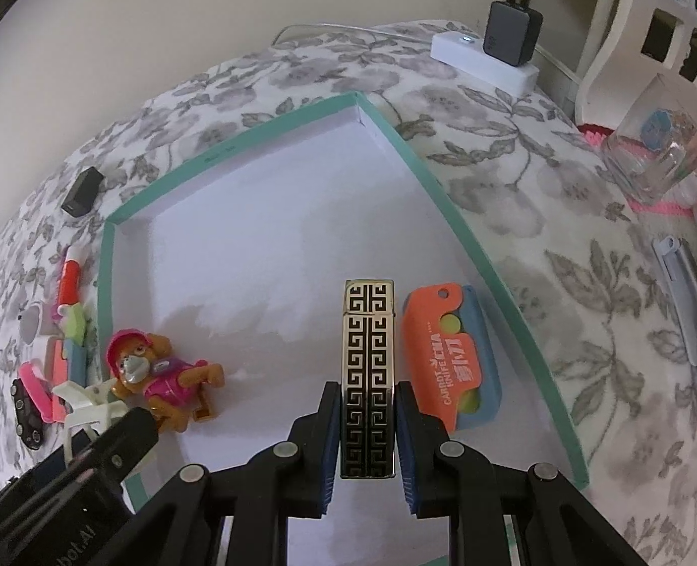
From point (169, 124) to the slim lighter at (367, 372) it is 37cm.
Relative to the camera, the slim lighter at (367, 372) sits at a depth of 12cm.
Of point (169, 384) and point (229, 211), the lower depth value goes to point (169, 384).
The depth of point (169, 124) exceeds that of point (364, 241) by 11cm.
